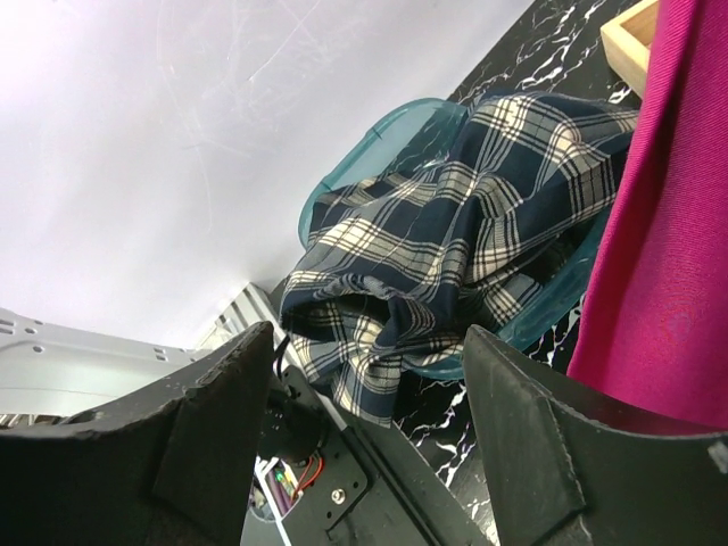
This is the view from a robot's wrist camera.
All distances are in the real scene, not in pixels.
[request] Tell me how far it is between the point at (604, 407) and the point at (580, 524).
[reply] 0.8 inches
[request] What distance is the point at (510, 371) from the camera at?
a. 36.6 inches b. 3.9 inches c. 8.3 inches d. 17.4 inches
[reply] b.
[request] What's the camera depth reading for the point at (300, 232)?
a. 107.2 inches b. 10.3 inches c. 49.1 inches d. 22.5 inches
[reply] d.
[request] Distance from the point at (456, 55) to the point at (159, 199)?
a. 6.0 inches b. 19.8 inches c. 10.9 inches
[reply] b.
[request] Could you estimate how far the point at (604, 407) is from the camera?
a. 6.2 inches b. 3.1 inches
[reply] b.
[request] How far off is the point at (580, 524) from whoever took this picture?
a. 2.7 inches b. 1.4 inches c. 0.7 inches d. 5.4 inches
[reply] a.
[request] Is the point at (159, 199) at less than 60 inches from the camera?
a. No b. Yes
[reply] b.
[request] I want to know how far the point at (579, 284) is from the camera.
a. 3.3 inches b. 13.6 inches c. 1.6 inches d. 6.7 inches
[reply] b.
